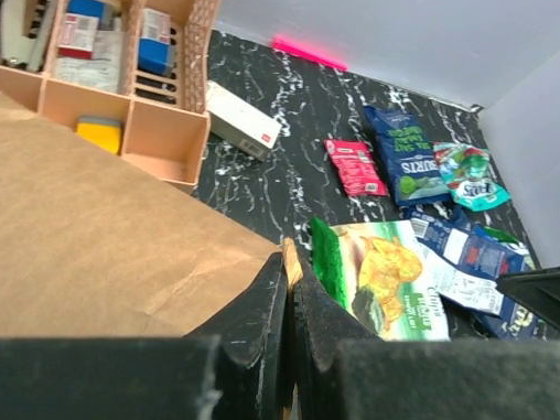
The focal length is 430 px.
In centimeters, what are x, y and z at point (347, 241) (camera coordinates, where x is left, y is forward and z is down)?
(-8.7, 54.9, 4.1)

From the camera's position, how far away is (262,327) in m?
0.085

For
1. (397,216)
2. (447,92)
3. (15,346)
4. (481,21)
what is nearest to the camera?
(15,346)

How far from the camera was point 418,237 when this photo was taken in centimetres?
63.3

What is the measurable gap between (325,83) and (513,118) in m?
0.485

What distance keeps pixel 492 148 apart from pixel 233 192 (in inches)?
28.25

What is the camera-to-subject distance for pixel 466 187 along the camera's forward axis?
752mm

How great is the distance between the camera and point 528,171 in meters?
0.908

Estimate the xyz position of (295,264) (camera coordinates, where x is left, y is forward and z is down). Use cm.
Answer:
(-0.5, 13.0, 1.6)

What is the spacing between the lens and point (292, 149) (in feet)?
2.137

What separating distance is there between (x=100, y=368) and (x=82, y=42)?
59.1 cm

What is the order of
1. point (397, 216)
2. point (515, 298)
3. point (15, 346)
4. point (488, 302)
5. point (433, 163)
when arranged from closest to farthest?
1. point (15, 346)
2. point (515, 298)
3. point (488, 302)
4. point (397, 216)
5. point (433, 163)

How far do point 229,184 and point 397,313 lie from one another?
26.8 centimetres

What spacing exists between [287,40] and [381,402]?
0.808 metres

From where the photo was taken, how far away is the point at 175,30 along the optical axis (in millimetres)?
642

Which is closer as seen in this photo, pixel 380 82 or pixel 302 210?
pixel 302 210

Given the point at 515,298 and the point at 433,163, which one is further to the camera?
the point at 433,163

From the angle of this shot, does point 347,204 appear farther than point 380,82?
No

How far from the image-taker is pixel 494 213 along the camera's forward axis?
82.6 centimetres

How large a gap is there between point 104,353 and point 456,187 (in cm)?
78.6

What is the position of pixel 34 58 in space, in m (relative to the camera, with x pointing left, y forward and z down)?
(0.269, 0.479, -0.166)

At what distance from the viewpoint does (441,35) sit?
32.32 inches

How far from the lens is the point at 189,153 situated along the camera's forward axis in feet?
1.708
